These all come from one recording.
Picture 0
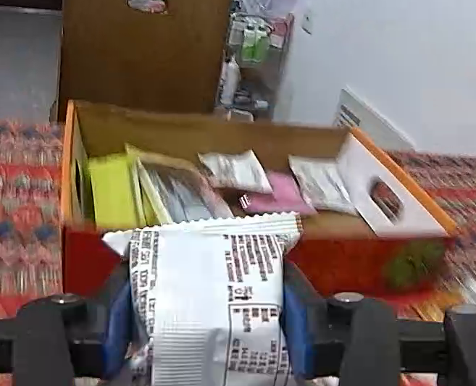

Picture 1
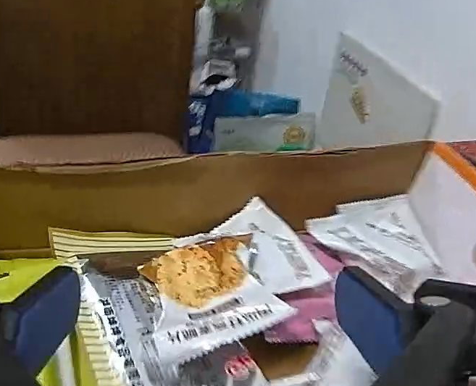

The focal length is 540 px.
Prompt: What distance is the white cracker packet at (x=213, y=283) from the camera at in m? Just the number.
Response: 0.25

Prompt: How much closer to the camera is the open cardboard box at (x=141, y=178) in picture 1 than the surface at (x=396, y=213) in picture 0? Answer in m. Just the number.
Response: 0.22

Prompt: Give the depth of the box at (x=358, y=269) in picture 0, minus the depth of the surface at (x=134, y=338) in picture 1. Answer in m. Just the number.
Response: 0.18

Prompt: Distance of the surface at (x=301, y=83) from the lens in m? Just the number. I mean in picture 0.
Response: 1.91

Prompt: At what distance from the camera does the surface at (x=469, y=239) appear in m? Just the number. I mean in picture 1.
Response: 0.32

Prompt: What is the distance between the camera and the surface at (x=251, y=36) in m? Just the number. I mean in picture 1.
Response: 1.84

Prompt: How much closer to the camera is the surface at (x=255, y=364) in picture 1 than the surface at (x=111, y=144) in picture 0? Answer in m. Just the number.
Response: 0.30

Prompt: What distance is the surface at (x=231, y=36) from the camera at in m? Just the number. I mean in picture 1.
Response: 1.84

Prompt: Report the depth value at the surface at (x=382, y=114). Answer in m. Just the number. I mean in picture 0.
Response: 1.42

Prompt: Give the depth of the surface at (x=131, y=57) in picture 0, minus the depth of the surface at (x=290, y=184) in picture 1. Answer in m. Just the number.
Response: 0.81

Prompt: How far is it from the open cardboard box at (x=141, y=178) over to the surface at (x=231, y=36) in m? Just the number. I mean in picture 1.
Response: 1.64

